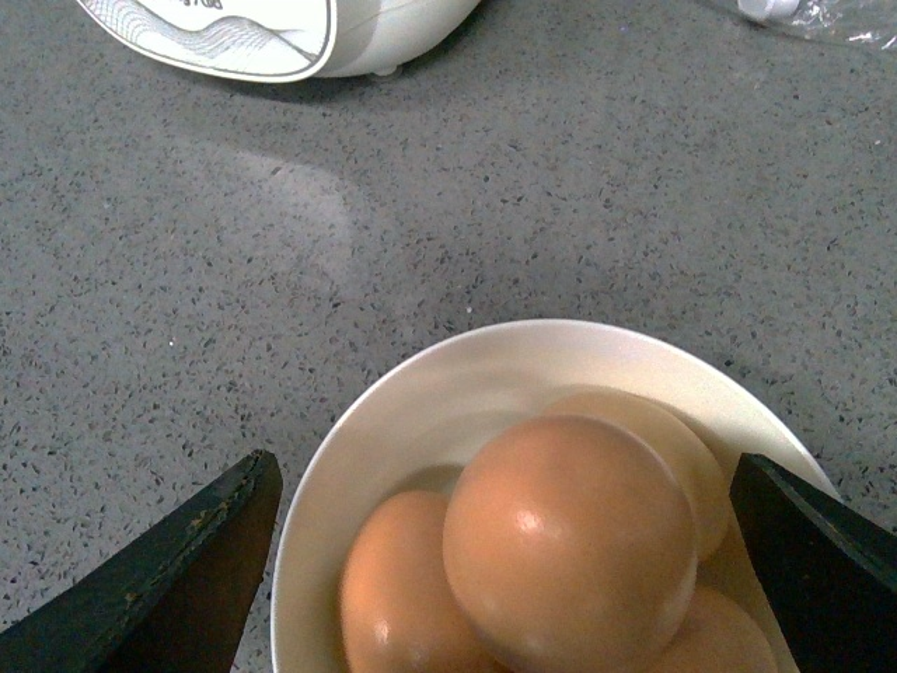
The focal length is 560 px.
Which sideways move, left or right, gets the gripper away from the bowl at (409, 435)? right
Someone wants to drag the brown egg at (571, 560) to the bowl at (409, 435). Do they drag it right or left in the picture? left
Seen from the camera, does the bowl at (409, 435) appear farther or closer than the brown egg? farther
